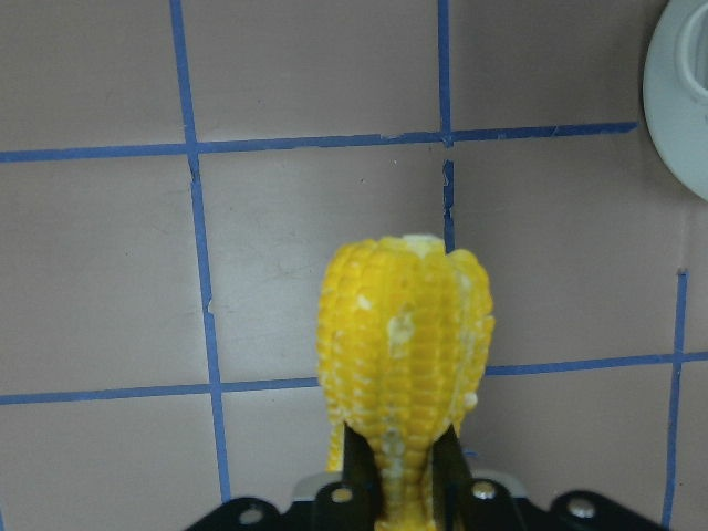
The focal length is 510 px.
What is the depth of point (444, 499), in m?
0.127
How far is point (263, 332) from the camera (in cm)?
51.3
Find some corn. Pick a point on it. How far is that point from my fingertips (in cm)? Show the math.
Where the fingertips would meet: pixel (396, 451), depth ≈ 16.0 cm
Corn: pixel (406, 323), depth ≈ 14.0 cm
Ahead = object depth - fingertip depth = 14.0 - 16.0 = -2.0 cm
Right of the fingertips ≈ 0.1 cm
Down from the fingertips ≈ -4.2 cm
Total distance = sqrt(ahead^2 + right^2 + down^2) = sqrt((-2.0)^2 + 0.1^2 + (-4.2)^2) = 4.7 cm
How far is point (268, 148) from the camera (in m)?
0.479
